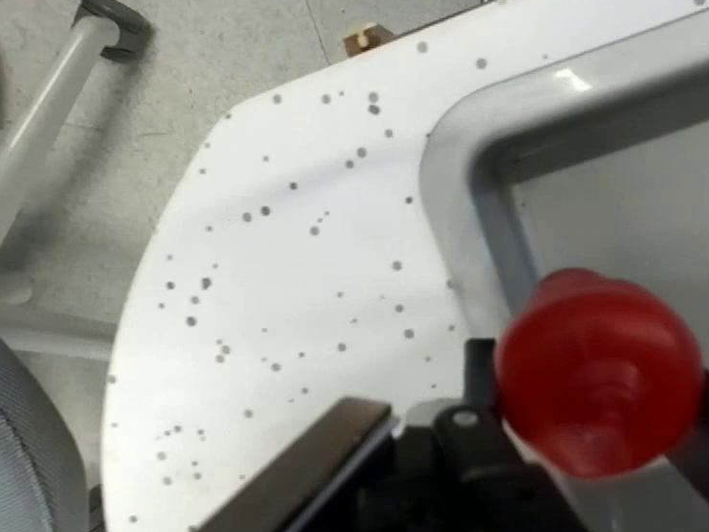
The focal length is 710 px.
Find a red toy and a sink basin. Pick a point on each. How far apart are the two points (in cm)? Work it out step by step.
Red toy: pixel (601, 368), depth ≈ 13.0 cm
Sink basin: pixel (662, 198), depth ≈ 27.0 cm
Gap in the image plane ≈ 7.4 cm
Depth gap = 27.0 − 13.0 = 14.0 cm
Straight-line distance = √(gap in the image plane² + depth gap²) = √(7.4² + 14.0²) = 15.8 cm
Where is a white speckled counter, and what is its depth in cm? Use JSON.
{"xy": [297, 295], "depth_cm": 22.7}
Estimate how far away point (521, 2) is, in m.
0.20
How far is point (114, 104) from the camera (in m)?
0.76
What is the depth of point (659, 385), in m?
0.13
